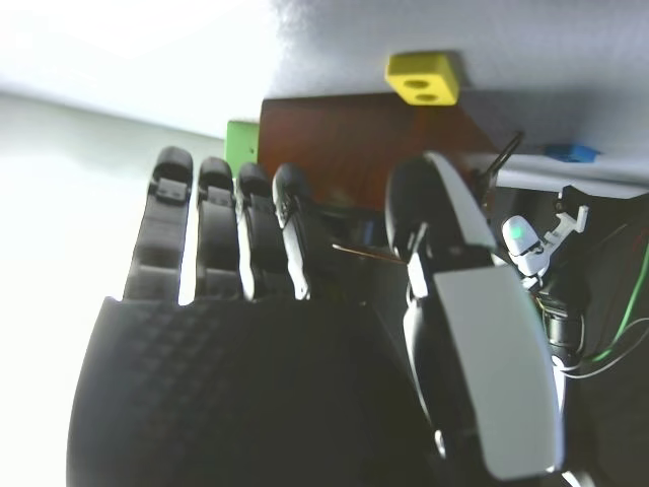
Prompt: please estimate depth for the surface at <431, 66>
(in mm) Roughly is fine.
Response: 124 millimetres

Prompt: From where this photo was taken, how far away is the surface at <419, 67> in mm? Roughly is fine.
Response: 126 millimetres

Prompt: Order the surface at <333, 167> and the surface at <415, 68> by distance to the camera: which is closest?
Response: the surface at <415, 68>

